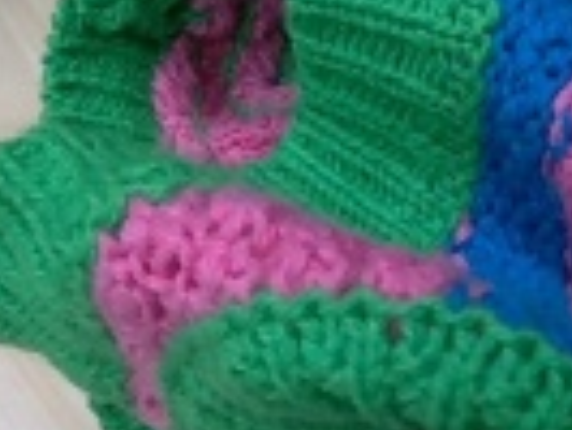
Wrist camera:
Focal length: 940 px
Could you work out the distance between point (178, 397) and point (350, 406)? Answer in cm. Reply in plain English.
I'd say 2.4 cm.
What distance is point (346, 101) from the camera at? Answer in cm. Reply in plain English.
9.9 cm from the camera.
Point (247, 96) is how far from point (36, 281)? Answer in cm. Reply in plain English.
roughly 4.4 cm
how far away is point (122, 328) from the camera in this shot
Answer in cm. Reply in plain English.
9.5 cm or so.
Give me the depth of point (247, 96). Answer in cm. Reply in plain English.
13.5 cm.
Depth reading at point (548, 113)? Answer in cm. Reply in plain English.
Around 8.8 cm.
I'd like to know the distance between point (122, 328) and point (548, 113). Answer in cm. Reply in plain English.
Estimated: 4.6 cm.
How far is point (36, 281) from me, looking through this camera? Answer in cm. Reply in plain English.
It's 10.3 cm away.
